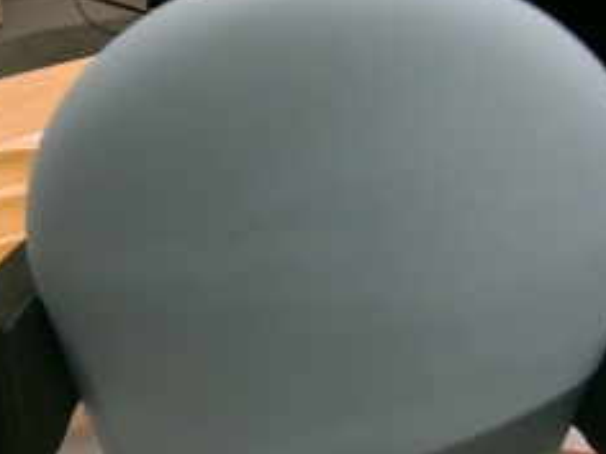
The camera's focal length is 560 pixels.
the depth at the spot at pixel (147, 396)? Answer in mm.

about 73mm

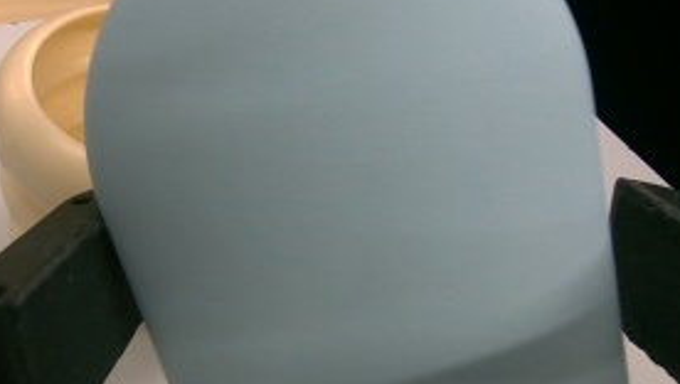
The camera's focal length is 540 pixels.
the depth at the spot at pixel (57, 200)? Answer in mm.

about 164mm

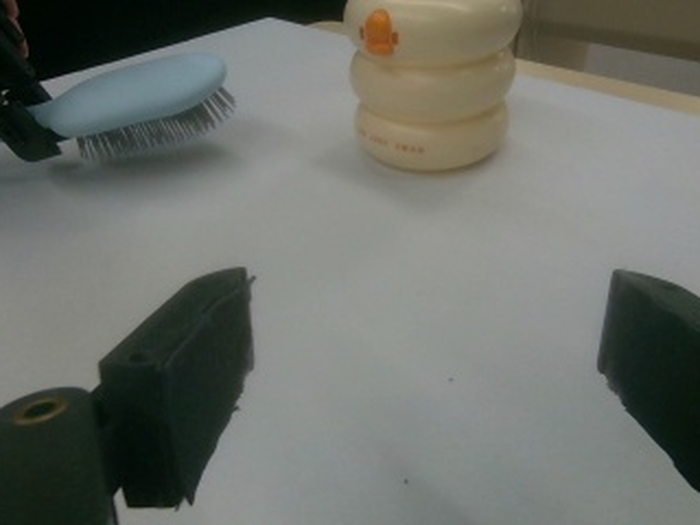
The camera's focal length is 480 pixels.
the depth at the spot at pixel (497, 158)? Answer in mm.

about 309mm

